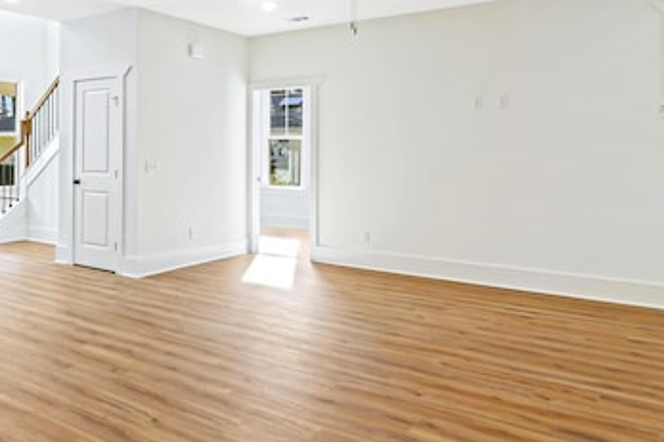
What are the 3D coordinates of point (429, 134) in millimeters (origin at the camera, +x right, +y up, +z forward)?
(1000, 944, 6398)

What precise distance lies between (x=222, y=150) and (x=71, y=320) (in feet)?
10.7

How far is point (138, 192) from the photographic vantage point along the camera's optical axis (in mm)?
5753

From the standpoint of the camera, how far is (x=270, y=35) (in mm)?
7197

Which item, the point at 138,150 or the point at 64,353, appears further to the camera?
the point at 138,150

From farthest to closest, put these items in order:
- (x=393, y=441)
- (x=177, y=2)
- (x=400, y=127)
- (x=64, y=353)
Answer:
(x=400, y=127)
(x=177, y=2)
(x=64, y=353)
(x=393, y=441)

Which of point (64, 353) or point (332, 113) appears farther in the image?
point (332, 113)

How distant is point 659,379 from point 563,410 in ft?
2.95

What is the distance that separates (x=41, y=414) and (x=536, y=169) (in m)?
4.90

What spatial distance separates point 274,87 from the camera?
7.26 metres

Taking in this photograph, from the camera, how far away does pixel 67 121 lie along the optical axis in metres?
6.08

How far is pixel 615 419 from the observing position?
326 centimetres

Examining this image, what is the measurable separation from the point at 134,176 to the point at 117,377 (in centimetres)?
295

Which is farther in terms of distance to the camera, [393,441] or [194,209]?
[194,209]

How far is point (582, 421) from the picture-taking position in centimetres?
321

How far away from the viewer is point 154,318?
14.6ft

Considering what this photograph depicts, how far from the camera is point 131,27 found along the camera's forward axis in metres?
5.56

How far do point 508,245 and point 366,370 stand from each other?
2.98m

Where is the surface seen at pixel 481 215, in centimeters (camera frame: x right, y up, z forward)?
(146, 9, 625)

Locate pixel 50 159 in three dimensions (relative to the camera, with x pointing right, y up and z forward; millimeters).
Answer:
(-4077, 873, 7683)

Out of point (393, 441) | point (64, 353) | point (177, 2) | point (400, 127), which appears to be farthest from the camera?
point (400, 127)

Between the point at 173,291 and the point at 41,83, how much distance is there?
6.03 meters

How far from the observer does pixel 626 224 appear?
5.68 metres
